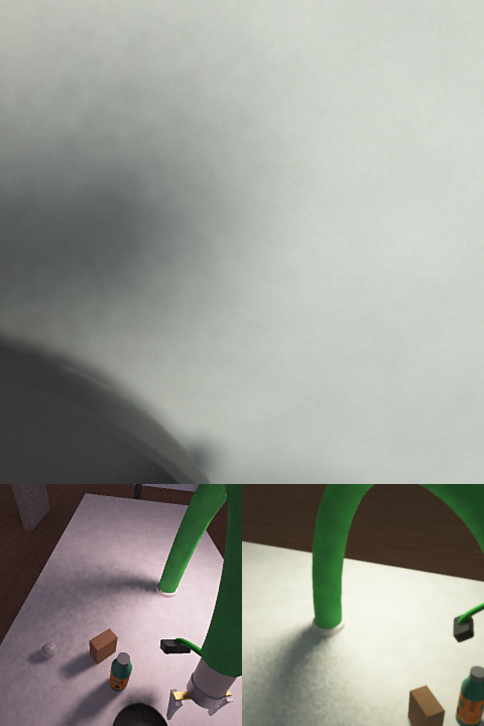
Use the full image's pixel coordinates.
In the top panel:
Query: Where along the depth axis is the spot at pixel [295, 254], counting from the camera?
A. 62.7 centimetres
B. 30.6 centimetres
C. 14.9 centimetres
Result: C. 14.9 centimetres
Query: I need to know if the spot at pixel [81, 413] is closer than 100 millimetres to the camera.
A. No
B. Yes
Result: A. No
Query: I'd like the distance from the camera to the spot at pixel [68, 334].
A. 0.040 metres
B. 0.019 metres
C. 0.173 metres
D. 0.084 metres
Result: C. 0.173 metres
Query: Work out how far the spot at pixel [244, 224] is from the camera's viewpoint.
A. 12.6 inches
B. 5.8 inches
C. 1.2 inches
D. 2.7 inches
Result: B. 5.8 inches
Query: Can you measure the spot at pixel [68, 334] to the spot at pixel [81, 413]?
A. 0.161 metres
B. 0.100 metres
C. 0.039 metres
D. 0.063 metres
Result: C. 0.039 metres
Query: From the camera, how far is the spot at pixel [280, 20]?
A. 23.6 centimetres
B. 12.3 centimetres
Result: B. 12.3 centimetres
